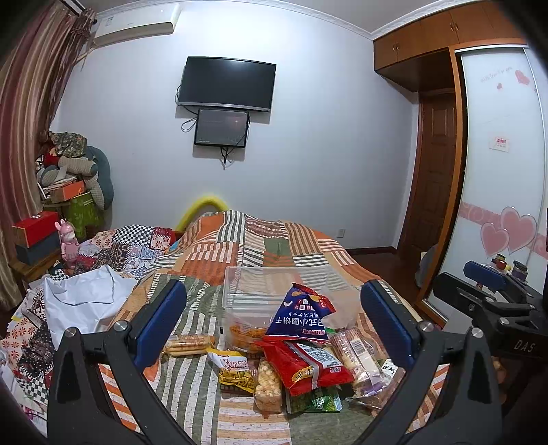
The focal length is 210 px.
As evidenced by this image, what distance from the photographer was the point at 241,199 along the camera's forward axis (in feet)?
5.58

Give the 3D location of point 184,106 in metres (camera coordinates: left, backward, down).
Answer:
(0.698, -1.357, -0.889)

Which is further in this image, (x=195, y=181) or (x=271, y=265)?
(x=195, y=181)

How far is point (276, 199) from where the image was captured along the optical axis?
177.9cm

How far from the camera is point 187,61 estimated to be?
1170 millimetres

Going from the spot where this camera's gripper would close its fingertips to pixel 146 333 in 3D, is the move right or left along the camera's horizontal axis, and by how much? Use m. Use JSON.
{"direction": "left", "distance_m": 0.051}

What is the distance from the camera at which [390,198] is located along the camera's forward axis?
6.854 ft

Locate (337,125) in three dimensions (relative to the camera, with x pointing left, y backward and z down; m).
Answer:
(-0.566, -1.700, -0.859)

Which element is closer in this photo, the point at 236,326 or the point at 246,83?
the point at 236,326

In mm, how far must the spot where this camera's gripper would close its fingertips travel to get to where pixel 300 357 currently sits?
159

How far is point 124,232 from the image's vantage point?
91.8 cm

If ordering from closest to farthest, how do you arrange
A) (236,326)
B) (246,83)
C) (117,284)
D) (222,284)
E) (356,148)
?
(236,326) < (222,284) < (117,284) < (246,83) < (356,148)

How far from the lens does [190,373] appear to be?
0.23 metres

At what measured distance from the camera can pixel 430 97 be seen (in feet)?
5.05

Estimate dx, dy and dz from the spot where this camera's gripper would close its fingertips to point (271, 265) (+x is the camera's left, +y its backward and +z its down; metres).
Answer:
(0.011, -0.596, 0.121)

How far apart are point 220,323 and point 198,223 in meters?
0.65

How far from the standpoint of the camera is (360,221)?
2078 mm

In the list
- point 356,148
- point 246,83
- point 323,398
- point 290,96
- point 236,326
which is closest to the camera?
point 323,398

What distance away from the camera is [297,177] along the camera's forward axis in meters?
1.76

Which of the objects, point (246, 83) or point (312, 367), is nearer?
point (312, 367)

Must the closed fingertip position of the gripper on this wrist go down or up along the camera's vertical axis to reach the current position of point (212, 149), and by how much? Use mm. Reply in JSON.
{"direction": "up", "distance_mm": 589}

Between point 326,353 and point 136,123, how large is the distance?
184.0cm

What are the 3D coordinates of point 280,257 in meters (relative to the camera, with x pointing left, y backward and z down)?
(-0.023, -0.783, 0.136)

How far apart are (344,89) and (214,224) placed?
168.6 centimetres

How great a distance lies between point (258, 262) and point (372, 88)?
204.4 cm

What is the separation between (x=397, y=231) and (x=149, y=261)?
2.50 m

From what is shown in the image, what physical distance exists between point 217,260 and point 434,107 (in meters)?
2.50
